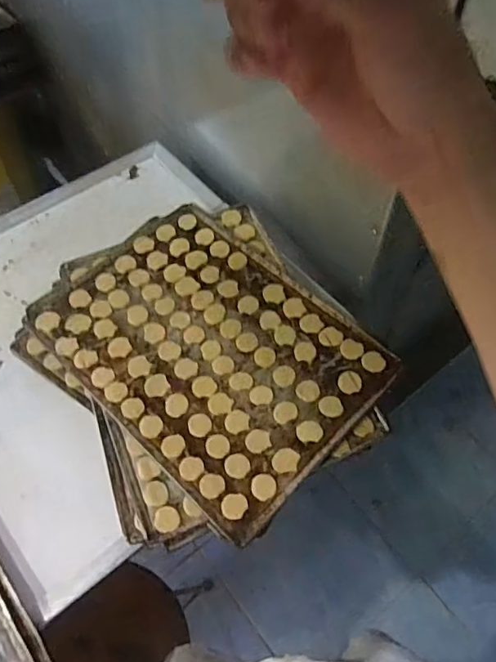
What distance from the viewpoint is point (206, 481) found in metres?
0.637

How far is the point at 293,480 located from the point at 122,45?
3.128 ft

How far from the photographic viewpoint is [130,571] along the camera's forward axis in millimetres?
831

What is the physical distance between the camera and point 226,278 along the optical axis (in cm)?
80.0

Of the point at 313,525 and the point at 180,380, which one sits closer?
the point at 180,380

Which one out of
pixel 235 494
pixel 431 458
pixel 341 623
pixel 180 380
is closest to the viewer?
pixel 235 494

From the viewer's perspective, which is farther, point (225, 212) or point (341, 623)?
point (341, 623)

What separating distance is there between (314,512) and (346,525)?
0.292 ft

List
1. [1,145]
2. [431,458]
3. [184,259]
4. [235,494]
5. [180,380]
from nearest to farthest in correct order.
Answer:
[235,494] < [180,380] < [184,259] < [431,458] < [1,145]

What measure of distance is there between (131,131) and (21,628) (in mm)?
1043

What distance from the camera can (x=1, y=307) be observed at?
83.7cm

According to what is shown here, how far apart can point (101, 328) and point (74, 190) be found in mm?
342

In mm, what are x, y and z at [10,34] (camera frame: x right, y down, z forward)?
(-723, -901, 1575)

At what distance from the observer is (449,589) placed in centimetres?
138.3

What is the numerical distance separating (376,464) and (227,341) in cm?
92.6

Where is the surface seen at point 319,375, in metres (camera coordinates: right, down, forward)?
(0.098, 0.061, 0.709)

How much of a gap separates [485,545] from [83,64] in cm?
157.7

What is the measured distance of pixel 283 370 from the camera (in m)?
0.718

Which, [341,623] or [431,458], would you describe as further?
[431,458]

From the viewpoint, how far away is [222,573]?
4.360ft

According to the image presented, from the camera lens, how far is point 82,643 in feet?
2.527

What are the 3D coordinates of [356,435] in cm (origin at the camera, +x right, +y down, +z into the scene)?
(14.1, 13.5, 67.3)

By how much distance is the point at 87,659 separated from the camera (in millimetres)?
768
